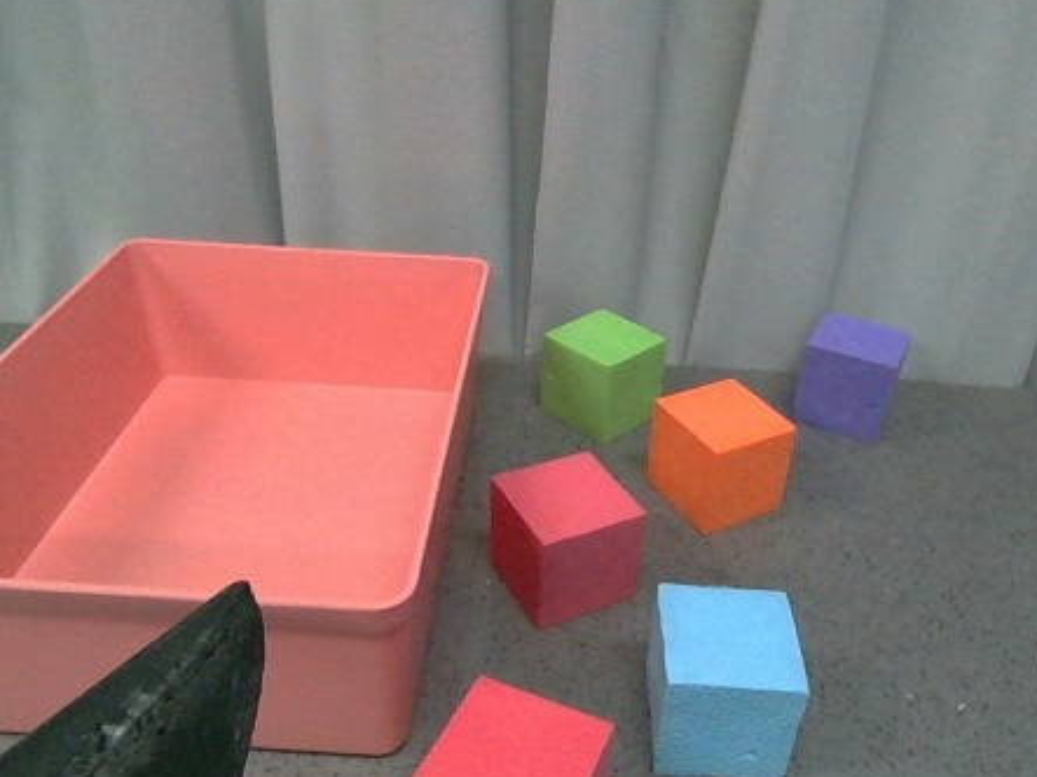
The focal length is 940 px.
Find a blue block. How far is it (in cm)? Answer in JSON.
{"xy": [726, 668], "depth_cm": 38.8}
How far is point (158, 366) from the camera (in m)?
0.659
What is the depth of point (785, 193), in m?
0.648
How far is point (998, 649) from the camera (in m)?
0.492
